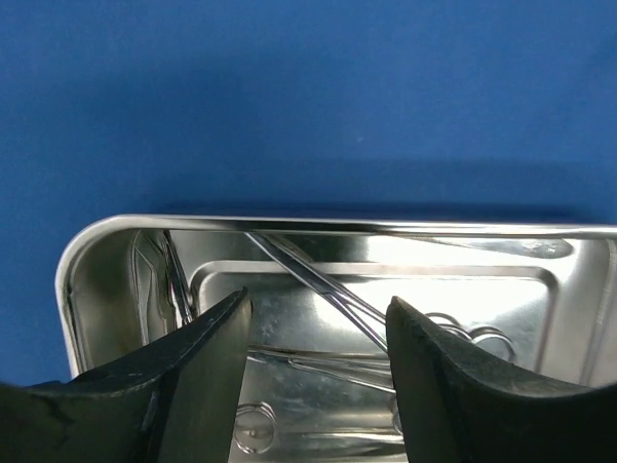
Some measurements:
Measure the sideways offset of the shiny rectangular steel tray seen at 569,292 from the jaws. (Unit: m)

Probably 0.12 m to the right.

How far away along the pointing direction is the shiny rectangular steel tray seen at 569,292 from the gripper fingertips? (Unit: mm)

25 mm from the fingertips.

